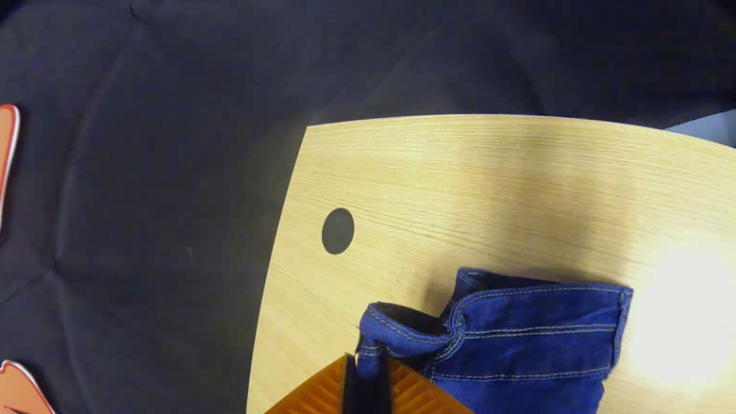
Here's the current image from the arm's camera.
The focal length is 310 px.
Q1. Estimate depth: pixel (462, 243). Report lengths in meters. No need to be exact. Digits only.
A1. 0.23

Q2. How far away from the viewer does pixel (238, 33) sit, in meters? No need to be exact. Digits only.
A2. 0.32

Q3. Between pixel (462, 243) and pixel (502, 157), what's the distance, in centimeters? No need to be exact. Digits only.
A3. 9

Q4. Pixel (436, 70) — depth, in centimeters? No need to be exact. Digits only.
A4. 47

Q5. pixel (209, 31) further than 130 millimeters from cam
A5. yep

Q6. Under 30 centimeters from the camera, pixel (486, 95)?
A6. nope

